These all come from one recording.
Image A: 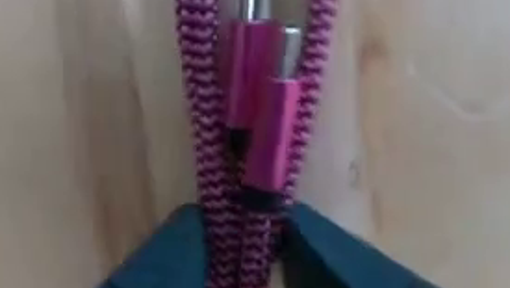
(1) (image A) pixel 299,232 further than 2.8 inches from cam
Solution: yes
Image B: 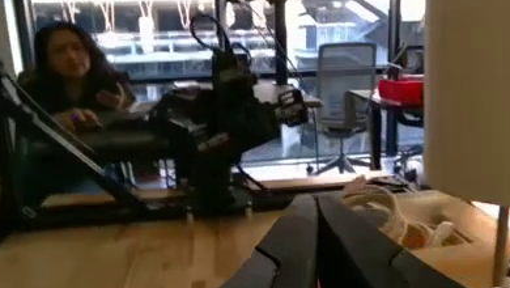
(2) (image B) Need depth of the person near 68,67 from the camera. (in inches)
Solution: 63.7
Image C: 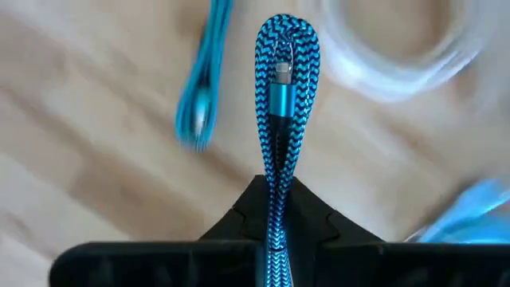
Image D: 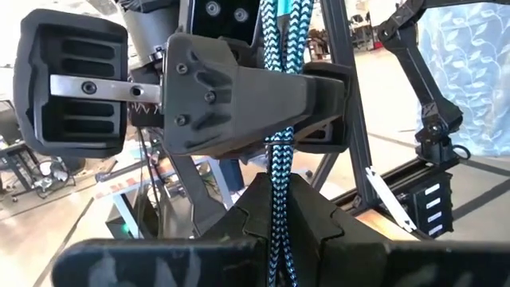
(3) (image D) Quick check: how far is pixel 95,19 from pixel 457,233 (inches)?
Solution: 76.8
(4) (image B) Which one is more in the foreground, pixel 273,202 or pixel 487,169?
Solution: pixel 487,169
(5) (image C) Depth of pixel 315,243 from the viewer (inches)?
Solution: 2.5
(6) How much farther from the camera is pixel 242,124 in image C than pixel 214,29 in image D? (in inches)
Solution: 1.3
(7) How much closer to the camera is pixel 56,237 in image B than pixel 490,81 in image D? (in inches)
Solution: 42.2
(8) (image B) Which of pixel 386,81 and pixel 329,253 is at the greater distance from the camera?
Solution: pixel 386,81
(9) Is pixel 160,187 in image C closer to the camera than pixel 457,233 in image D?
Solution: yes
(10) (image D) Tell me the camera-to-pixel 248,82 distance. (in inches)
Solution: 4.0
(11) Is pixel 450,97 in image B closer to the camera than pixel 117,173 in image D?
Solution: yes
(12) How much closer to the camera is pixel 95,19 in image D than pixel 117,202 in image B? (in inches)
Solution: 28.4
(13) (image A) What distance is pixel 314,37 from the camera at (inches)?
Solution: 3.3
